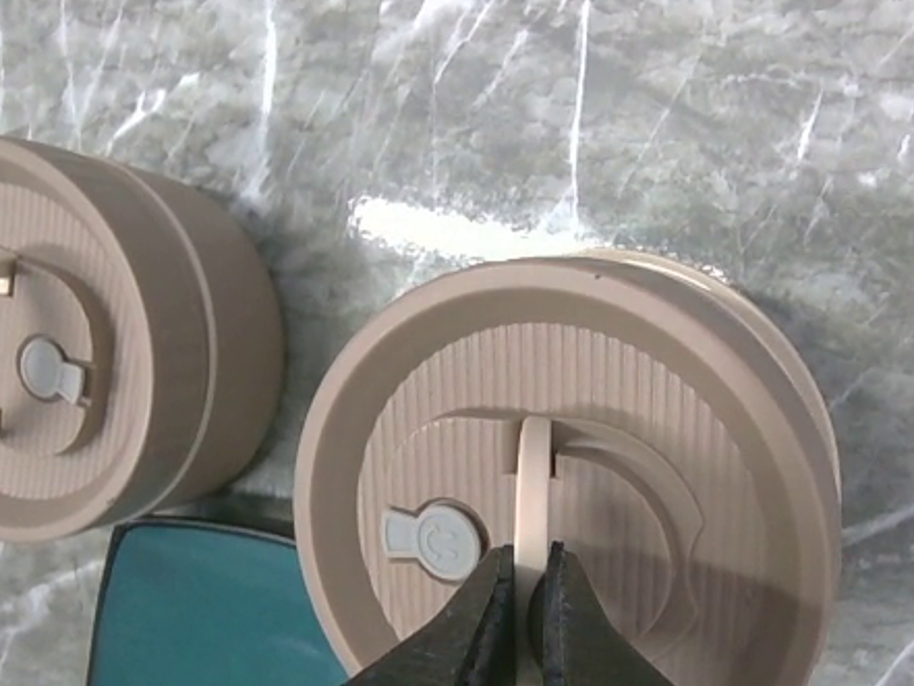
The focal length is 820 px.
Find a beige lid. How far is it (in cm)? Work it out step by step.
Pixel: (73, 295)
Edge pixels: (81, 156), (81, 527)
Size in pixels = 527 − 156 = 371 px
True size ≈ 10.4 cm
Distance = focal length × true size / size in pixels = 820 × 10.4 / 371 = 23.0 cm
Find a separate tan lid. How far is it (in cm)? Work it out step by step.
Pixel: (612, 407)
Edge pixels: (303, 444), (838, 495)
Size in pixels = √((838 − 303)² + (495 − 444)²) = 537 px
True size ≈ 10.8 cm
Distance = focal length × true size / size in pixels = 820 × 10.8 / 537 = 16.5 cm
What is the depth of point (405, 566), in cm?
17.5
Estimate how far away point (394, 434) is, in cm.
17.3
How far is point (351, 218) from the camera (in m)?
0.262
